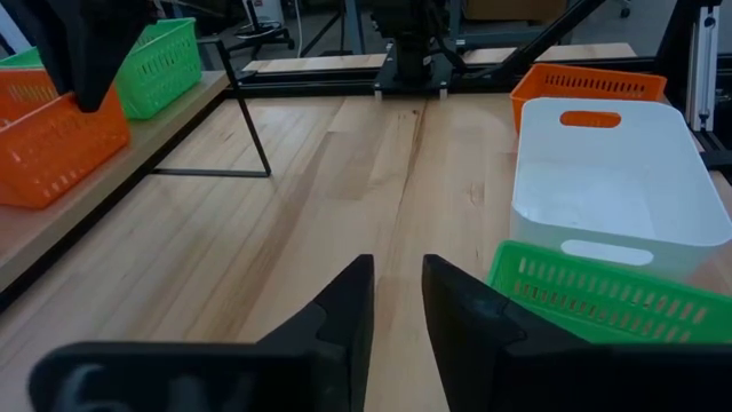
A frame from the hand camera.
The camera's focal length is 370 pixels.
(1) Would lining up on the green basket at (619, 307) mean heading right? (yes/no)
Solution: Yes
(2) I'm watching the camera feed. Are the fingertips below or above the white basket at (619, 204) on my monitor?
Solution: The fingertips appear below the white basket at (619, 204) in the camera image.
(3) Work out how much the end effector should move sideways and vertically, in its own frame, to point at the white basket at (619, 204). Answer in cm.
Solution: Move 25.2 centimeters right and 7.0 centimeters down.
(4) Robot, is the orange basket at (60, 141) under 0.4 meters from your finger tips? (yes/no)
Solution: Yes
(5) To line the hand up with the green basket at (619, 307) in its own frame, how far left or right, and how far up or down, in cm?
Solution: Go 17.6 centimeters right and 10.6 centimeters down.
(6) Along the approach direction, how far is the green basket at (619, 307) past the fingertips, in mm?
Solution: About 136 millimeters along the axis.
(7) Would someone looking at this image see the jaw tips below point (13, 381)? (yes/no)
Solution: No.
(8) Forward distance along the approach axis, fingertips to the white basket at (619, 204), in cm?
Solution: 26.8 centimeters ahead.
